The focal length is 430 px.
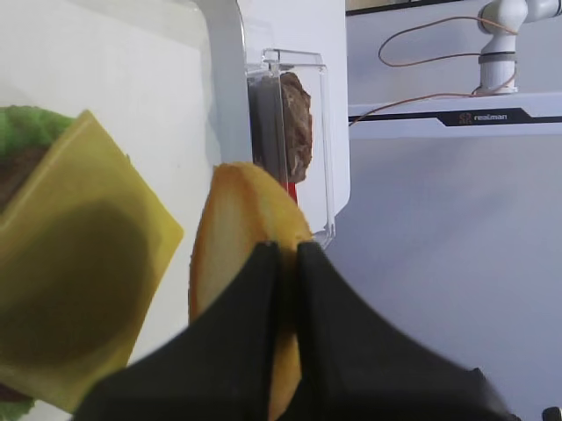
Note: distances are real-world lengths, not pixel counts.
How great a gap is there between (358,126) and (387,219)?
0.787 m

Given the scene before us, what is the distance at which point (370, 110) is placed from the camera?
1.218 m

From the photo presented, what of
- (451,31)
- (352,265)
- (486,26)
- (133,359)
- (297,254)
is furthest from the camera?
(352,265)

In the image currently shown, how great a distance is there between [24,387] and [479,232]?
6.143ft

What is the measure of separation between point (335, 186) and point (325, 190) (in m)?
0.205

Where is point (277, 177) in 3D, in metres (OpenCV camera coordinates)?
(-0.004, -0.010, 0.346)

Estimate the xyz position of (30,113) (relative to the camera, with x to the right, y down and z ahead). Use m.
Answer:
(-0.096, -0.029, 0.166)

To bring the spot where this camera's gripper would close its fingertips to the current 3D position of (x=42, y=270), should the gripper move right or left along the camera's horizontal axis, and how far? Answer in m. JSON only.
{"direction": "left", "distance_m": 0.080}

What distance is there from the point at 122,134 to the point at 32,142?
0.253 feet

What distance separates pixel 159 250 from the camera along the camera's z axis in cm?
20.1

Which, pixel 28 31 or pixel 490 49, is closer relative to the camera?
pixel 28 31

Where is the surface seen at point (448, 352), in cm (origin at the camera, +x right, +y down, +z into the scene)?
(73.1, 71.4, 191.3)

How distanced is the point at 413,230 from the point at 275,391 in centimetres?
186.4

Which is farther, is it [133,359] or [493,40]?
[493,40]

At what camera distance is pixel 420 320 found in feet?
6.338

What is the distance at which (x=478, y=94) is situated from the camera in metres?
1.146

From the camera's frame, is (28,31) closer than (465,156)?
Yes

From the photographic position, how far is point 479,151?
5.711 ft

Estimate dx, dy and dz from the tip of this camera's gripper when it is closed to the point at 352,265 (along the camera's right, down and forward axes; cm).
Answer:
(32.7, 32.3, 189.2)

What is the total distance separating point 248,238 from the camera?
0.128m

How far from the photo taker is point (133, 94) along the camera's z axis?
0.811ft

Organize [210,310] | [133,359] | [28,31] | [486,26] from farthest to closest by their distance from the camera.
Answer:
[486,26] > [133,359] > [28,31] > [210,310]

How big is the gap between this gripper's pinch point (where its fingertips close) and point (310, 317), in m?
0.039

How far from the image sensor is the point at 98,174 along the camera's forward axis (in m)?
0.166

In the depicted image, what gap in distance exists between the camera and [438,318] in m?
1.901

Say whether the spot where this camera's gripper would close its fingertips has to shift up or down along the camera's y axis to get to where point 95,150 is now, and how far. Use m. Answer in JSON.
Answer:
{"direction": "up", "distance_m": 0.043}

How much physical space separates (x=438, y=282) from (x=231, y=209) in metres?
1.906
